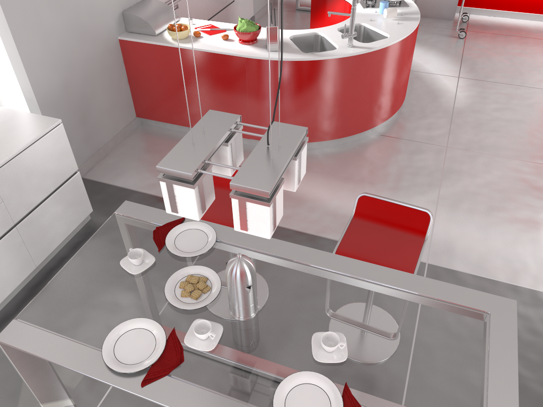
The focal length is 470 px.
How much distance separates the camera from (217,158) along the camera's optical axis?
4.43 ft

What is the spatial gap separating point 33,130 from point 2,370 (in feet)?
4.68

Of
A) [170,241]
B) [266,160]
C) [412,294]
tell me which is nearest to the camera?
[266,160]

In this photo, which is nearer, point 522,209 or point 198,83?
point 522,209

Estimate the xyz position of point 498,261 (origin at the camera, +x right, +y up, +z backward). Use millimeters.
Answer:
(1549, -397, -3212)

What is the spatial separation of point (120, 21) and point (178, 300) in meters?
3.16

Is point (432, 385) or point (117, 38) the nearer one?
point (432, 385)

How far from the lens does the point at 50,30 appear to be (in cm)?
338

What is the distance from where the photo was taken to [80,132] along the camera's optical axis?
3.90 metres

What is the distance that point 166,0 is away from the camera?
4.64 metres

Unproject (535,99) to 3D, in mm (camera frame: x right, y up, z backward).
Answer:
(2760, 1090, -4920)

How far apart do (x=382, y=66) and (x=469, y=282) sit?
6.34 feet

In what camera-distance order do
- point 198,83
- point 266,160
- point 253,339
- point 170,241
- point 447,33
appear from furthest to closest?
point 447,33 → point 198,83 → point 170,241 → point 253,339 → point 266,160

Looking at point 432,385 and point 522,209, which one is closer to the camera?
point 432,385

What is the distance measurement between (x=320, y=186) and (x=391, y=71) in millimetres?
1221

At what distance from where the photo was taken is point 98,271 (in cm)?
187

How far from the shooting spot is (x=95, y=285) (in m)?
1.82

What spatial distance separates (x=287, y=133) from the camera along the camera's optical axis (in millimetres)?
1268

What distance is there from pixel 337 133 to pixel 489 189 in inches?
52.8

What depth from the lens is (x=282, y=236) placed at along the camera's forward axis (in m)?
3.43

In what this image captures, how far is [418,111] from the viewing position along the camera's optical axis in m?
4.77

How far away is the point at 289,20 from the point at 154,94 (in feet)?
10.6

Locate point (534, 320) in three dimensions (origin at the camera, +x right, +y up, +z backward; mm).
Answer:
(1594, -708, -2846)
